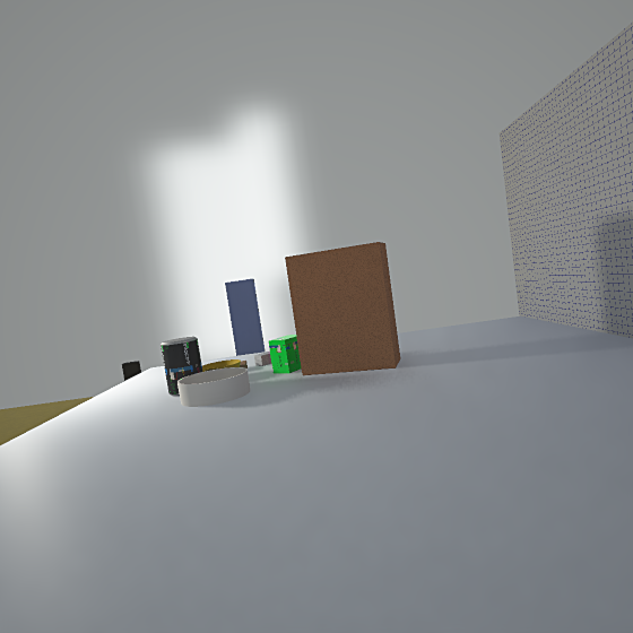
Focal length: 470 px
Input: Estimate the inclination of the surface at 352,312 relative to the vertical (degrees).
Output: 0
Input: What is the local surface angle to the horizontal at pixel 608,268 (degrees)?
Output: 90
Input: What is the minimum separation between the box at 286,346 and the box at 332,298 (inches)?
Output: 1
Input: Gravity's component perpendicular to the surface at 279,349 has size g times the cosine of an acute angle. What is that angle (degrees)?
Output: 89
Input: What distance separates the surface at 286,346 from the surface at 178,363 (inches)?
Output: 9
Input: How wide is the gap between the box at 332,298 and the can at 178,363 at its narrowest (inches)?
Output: 8
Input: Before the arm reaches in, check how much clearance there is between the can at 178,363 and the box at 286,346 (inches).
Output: 6
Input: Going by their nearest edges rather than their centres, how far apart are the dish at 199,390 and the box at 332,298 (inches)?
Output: 5
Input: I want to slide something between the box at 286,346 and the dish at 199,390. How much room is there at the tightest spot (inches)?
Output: 4
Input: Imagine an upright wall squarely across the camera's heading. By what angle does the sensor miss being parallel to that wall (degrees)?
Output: 5
